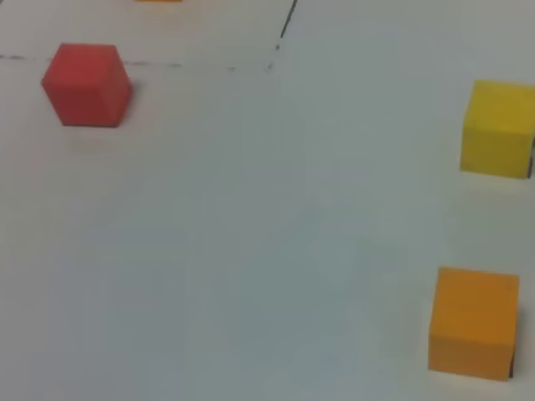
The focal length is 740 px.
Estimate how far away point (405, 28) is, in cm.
54.2
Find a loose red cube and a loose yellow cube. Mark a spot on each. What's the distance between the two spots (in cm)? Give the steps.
Loose red cube: pixel (85, 85), depth ≈ 45.6 cm
Loose yellow cube: pixel (500, 129), depth ≈ 41.9 cm
Difference across the image ≈ 24.7 cm
Depth difference = 45.6 - 41.9 = 3.7 cm
Straight-line distance = √(difference across the image² + depth difference²) = √(24.7² + 3.7²) = 25.0 cm
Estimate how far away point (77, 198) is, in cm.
46.4
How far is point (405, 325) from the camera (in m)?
0.388
